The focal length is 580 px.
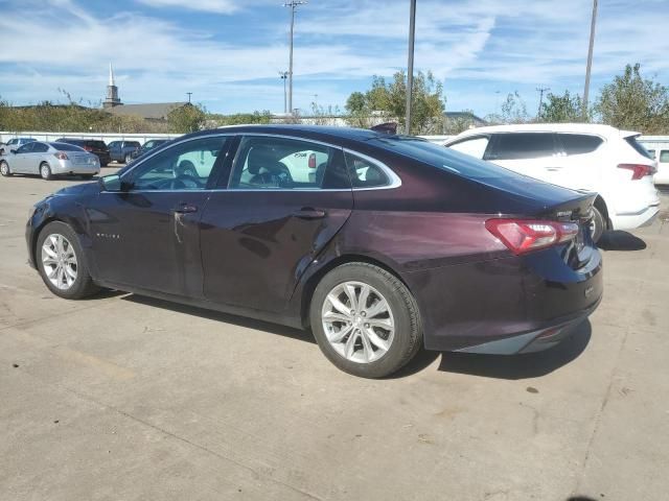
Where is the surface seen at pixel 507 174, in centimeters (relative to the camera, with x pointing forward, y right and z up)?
(414, 123, 54)

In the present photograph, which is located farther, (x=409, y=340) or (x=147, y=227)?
(x=147, y=227)

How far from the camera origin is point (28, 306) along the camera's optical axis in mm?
5203

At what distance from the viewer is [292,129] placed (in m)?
4.18

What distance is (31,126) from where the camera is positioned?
56.8 meters

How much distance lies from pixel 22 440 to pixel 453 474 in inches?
84.7

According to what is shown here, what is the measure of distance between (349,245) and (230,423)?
1.26 meters

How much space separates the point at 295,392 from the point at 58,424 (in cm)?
131

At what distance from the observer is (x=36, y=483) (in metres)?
2.62

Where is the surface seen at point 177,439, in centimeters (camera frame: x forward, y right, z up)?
(299, -81, -97)

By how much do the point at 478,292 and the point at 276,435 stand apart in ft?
4.45

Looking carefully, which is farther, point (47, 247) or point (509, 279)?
point (47, 247)

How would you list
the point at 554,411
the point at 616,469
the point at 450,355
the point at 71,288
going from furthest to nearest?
the point at 71,288 > the point at 450,355 > the point at 554,411 > the point at 616,469

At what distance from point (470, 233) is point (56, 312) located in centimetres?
364

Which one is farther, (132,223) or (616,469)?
(132,223)

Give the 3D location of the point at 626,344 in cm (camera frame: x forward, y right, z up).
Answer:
(442, 222, -72)

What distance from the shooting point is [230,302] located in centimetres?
424

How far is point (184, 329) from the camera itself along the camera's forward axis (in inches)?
182

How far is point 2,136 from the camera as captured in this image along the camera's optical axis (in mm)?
48500

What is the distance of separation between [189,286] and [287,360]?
1.00m

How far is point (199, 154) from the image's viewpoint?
14.9ft

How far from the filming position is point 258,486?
2613 mm

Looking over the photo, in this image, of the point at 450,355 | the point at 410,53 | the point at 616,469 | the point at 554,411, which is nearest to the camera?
the point at 616,469
